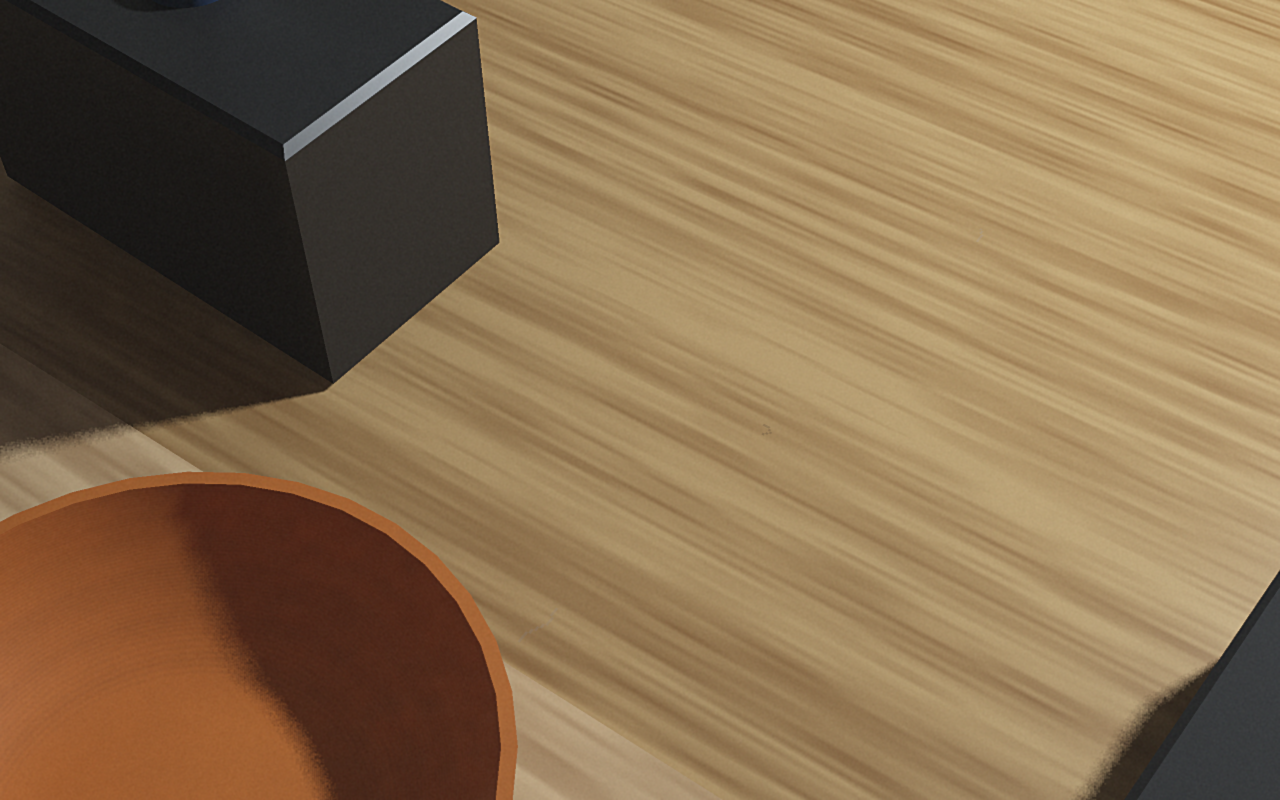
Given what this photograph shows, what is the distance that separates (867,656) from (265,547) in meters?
0.125

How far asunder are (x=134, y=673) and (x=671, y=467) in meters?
0.123

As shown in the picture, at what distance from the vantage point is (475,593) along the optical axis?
1.267 ft

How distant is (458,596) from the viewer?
34.7 cm

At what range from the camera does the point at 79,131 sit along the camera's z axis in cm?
42.6

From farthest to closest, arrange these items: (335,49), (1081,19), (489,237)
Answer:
(1081,19) → (489,237) → (335,49)

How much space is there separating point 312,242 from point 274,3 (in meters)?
0.056

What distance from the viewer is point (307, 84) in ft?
1.257

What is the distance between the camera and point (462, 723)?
34.3 centimetres

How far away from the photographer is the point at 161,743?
358 millimetres

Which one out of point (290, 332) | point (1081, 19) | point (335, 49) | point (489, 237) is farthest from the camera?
point (1081, 19)

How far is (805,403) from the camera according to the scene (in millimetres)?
419

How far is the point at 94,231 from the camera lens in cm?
45.8

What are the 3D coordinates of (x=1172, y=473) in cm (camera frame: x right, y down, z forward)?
(11.9, 1.6, 40.4)

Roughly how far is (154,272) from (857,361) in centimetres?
17.5

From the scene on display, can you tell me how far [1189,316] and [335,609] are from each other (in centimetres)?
21.5

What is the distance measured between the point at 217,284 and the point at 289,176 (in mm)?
65

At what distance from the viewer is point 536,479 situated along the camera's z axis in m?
0.406

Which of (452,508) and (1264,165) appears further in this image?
(1264,165)

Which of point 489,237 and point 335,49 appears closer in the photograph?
point 335,49

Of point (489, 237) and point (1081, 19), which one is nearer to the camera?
point (489, 237)

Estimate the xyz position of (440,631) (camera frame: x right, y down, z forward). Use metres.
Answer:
(-0.039, 0.045, 0.352)

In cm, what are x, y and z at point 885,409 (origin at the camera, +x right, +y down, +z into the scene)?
(5.7, 0.2, 41.8)
